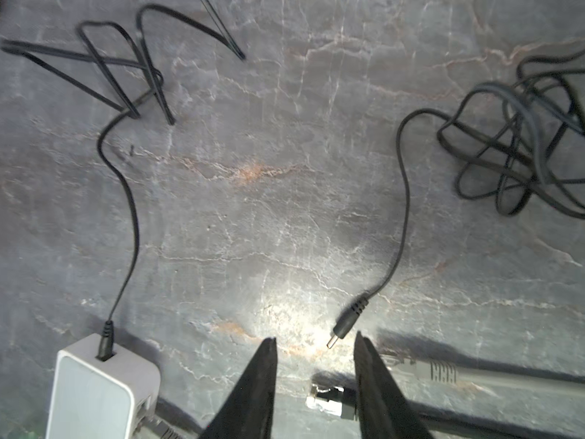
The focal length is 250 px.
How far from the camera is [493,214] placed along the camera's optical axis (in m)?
0.12

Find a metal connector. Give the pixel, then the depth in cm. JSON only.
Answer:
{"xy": [327, 402], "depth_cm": 15.1}

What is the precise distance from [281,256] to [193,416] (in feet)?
0.45

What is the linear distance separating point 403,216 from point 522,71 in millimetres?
88

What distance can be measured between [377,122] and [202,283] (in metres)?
0.15

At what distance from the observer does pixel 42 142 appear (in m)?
0.21

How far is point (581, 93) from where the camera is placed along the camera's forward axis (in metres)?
0.10

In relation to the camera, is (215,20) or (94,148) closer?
(215,20)

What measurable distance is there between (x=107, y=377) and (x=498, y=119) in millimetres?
282

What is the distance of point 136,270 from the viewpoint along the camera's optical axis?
19.6 centimetres

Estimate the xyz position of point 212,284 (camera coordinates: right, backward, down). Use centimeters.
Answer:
(-5.4, -17.7, 4.1)

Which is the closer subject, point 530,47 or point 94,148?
point 530,47

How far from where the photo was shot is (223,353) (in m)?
0.18

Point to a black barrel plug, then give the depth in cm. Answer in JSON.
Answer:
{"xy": [346, 325], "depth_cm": 14.4}

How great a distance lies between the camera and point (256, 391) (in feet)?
0.23

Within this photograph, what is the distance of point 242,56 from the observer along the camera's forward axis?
153mm

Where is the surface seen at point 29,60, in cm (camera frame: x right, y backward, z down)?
(-20.3, -20.8, -11.5)

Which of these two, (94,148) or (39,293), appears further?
(39,293)

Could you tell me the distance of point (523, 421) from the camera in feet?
0.42
